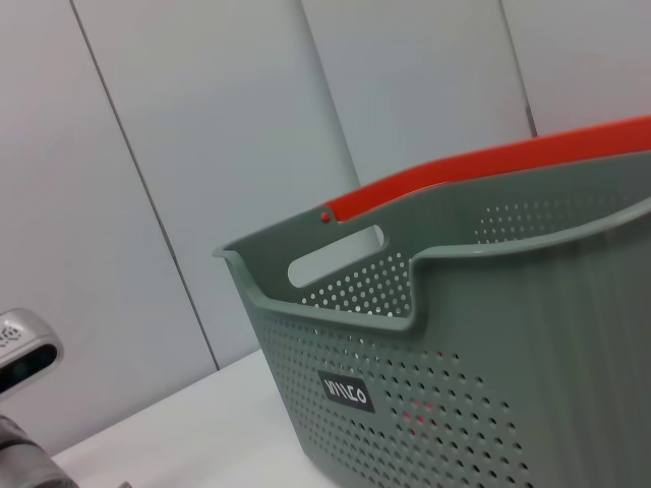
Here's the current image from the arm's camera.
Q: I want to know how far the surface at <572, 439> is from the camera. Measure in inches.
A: 10.0 in
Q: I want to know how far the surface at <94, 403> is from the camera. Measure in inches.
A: 31.6 in
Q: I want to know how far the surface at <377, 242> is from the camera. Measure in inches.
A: 38.5 in
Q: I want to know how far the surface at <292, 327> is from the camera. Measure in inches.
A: 16.4 in
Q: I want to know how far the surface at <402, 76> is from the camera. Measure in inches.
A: 28.7 in
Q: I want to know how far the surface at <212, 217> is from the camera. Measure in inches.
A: 33.6 in
